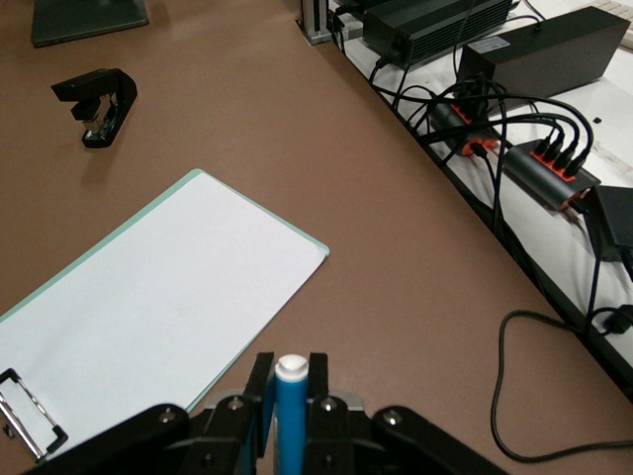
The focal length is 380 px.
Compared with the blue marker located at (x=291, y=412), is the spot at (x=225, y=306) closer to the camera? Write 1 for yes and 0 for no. 0
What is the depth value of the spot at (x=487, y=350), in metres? 0.345 metres
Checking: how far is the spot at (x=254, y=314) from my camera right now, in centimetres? 37.5 centimetres
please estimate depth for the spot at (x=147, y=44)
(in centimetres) 70.4 centimetres
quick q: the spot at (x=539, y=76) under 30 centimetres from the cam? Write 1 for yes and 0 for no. 0
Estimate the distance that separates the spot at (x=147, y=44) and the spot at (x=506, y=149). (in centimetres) 64.8 centimetres
